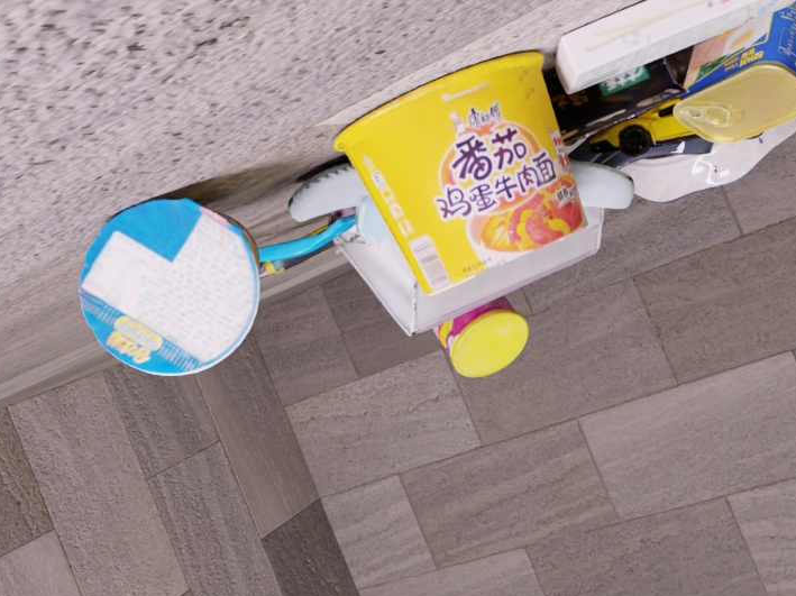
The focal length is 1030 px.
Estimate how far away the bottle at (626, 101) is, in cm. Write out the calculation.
Edges: (560, 123), (684, 75)
Real size ≈ 11.1 cm
Size in pixels = sqrt((684 - 560)^2 + (123 - 75)^2) = 133 px
Depth = focal length * real size / size in pixels = 1030 * 11.1 / 133 = 86.0 cm
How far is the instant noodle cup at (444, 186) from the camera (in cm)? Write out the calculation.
Edges: (334, 147), (543, 56)
Real size ≈ 13.8 cm
Size in pixels = sqrt((543 - 334)^2 + (147 - 56)^2) = 228 px
Depth = focal length * real size / size in pixels = 1030 * 13.8 / 228 = 62.3 cm
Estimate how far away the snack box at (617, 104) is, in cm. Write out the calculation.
Edges: (543, 76), (690, 54)
Real size ≈ 10.6 cm
Size in pixels = sqrt((690 - 543)^2 + (76 - 54)^2) = 149 px
Depth = focal length * real size / size in pixels = 1030 * 10.6 / 149 = 73.3 cm
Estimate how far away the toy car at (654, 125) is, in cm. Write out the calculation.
Edges: (589, 145), (706, 139)
Real size ≈ 9.1 cm
Size in pixels = sqrt((706 - 589)^2 + (145 - 139)^2) = 117 px
Depth = focal length * real size / size in pixels = 1030 * 9.1 / 117 = 80.1 cm
